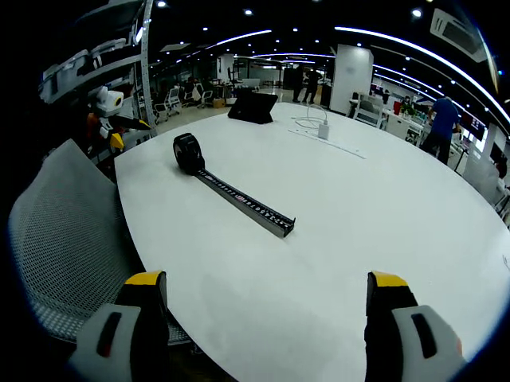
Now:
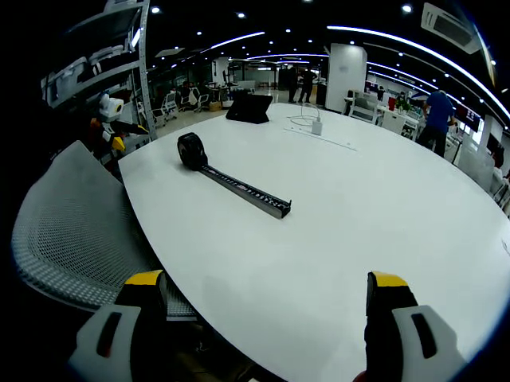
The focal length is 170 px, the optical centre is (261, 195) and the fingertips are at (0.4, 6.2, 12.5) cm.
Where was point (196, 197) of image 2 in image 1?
[190, 207]
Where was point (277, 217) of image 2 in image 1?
[279, 236]
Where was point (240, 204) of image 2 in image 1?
[238, 218]
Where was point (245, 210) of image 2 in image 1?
[244, 225]
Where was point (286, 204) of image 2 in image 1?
[289, 221]
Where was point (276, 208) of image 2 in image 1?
[279, 225]
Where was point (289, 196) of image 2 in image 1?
[292, 212]
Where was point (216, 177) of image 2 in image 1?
[213, 184]
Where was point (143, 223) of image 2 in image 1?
[132, 231]
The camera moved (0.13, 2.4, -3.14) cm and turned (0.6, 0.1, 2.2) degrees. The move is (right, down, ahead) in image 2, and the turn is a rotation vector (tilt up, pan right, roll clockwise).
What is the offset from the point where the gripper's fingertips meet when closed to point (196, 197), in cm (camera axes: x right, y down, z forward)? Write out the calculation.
In image 1: (190, 207)
Lens distortion: small
With the camera's turn undone = (190, 207) rotated by (-0.6, -0.1, -2.2) degrees = (190, 212)
Shift in y = 212 - 197 = 15 px
Pixels from centre = 212 - 195 = 17 px
Depth = (focal length × move down - pixels from centre × move ahead) / shift = (170 × 2.4 - 17 × (-3.14)) / 15 = (408 - (-53.38)) / 15 = 461.38 / 15 = 30.8 cm
Right of the camera ≈ -12.5 cm
Down from the camera ≈ 0.4 cm
From the fingertips = (right, down, depth) - fingertips = (-12.5, 0.4, 30.8) - (0.4, 6.2, 12.5) = (-12.9, -5.8, 18.3) cm
Would the fingertips close on that exact spot? no
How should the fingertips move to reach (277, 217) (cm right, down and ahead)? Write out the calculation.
In image 1: (279, 236)
Lens distortion: small
With the camera's turn undone = (279, 236) rotated by (-0.6, -0.1, -2.2) degrees = (280, 237)
Shift in y = 237 - 217 = 20 px
Pixels from centre = 237 - 195 = 42 px
Depth = (focal length × move down - pixels from centre × move ahead) / shift = (170 × 2.4 - 42 × (-3.14)) / 20 = (408 - (-131.88)) / 20 = 539.88 / 20 = 27.0 cm
Right of the camera = (x - centre x) × depth / focal length = (277 - 261) × 27.0 / 170 = 2.5 cm
Down from the camera = (y - centre y) × depth / focal length = (217 - 195) × 27.0 / 170 = 3.5 cm
From the fingertips = (right, down, depth) - fingertips = (2.5, 3.5, 27.0) - (0.4, 6.2, 12.5) = (2.1, -2.7, 14.5) cm
Would the fingertips close on that exact spot? no
